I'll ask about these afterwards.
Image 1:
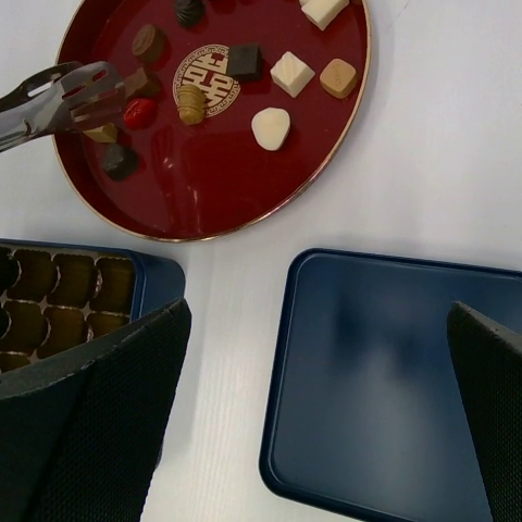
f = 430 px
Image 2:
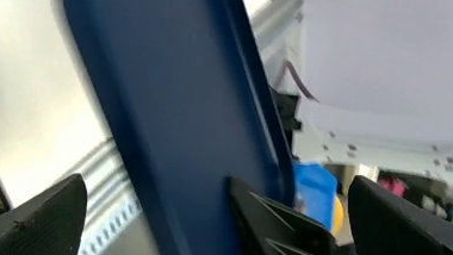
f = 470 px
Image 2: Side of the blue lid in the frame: left.
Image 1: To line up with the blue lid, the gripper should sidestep right.
